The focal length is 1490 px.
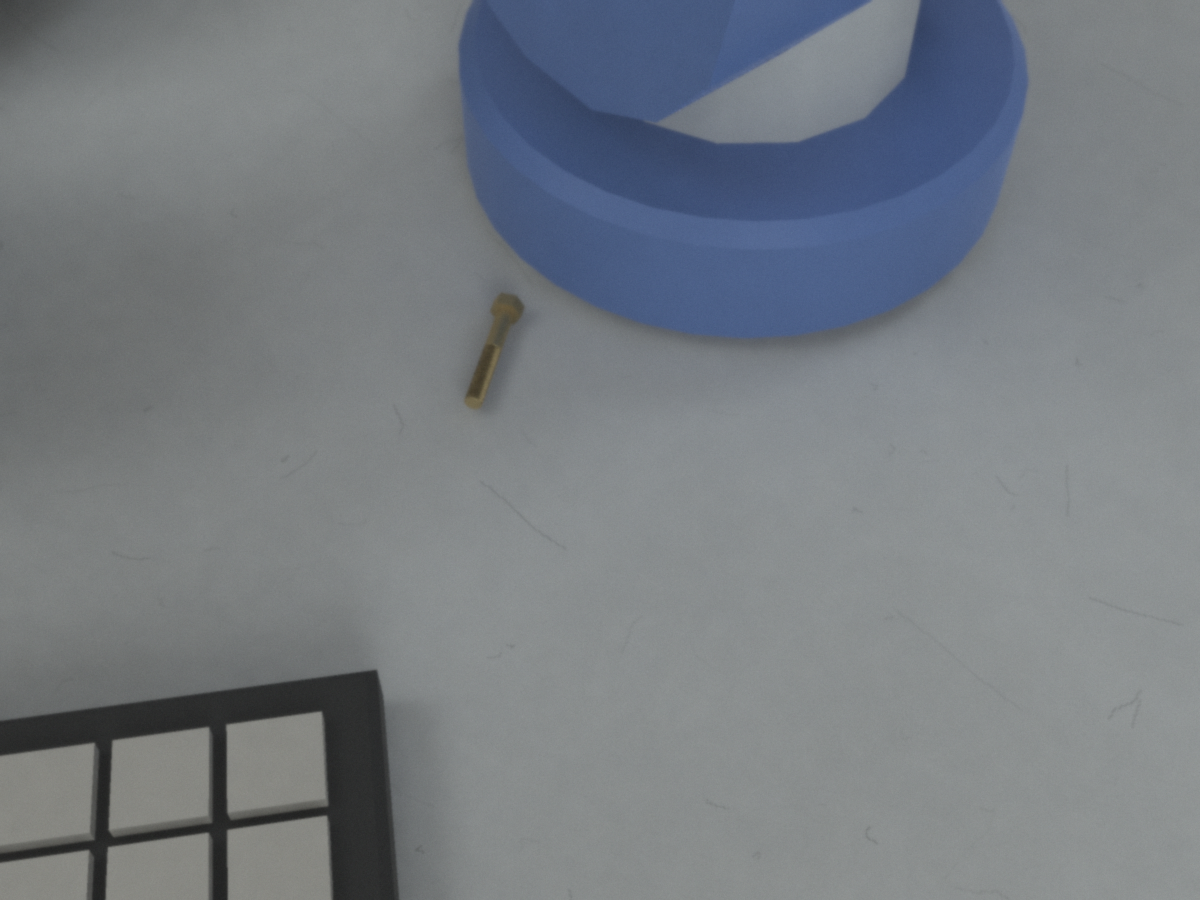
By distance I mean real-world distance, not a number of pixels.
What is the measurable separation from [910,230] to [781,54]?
0.149ft

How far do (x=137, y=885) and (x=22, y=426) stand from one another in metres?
0.117

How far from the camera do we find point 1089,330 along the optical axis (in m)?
0.330

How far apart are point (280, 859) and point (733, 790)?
7.9 cm

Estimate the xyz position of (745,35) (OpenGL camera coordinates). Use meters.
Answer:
(0.025, 0.072, -0.258)

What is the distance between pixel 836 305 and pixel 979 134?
0.154ft

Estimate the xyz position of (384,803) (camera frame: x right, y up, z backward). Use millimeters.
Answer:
(-36, -59, -250)

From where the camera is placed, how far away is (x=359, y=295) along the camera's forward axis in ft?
1.102

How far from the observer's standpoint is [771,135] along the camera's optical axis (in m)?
0.314

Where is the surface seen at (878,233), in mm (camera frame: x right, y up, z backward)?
(57, 44, -305)

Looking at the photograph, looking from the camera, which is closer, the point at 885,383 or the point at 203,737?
the point at 203,737

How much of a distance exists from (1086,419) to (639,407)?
9.4cm

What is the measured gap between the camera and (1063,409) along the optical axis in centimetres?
31.7

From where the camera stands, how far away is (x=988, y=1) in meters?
0.344

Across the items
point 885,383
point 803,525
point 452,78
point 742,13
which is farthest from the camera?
point 452,78

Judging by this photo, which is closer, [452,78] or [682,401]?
[682,401]

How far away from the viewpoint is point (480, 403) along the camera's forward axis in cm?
31.2

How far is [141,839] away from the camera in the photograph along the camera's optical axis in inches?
9.61

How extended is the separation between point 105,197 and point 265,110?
4.6 cm

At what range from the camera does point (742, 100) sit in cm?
30.6

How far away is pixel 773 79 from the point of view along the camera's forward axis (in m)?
0.302

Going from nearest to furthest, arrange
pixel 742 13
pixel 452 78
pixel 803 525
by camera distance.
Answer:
pixel 742 13 → pixel 803 525 → pixel 452 78
